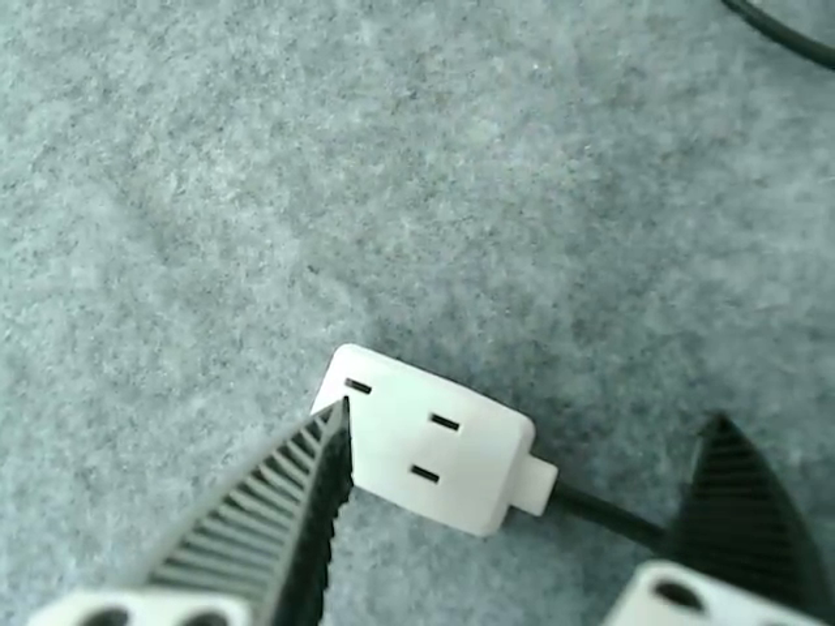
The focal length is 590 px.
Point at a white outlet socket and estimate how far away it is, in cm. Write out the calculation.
Location: (431, 444)
Opposite edges: (316, 400), (548, 493)
Size in the image = √((548 - 316)² + (493 - 400)²) = 250 px
Real size ≈ 5.7 cm
Depth = focal length × real size / size in the image = 590 × 5.7 / 250 = 13.5 cm
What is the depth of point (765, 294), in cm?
13.8
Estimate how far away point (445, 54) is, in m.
0.172
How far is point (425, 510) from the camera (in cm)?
12.8
